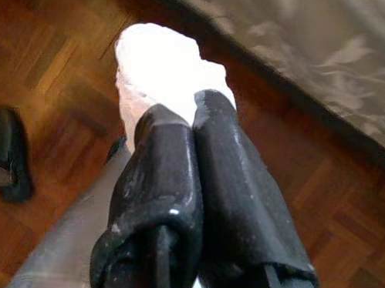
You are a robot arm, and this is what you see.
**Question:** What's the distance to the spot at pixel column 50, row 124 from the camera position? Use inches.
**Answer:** Its depth is about 25.4 inches.

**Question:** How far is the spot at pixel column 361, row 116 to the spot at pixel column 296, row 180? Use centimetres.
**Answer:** I get 28.8 centimetres.

